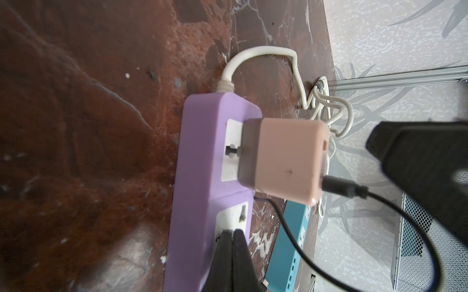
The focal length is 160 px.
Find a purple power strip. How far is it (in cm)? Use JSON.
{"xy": [203, 196], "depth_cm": 8.7}
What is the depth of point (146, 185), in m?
0.089
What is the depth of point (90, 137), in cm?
6.9
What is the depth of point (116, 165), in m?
0.077
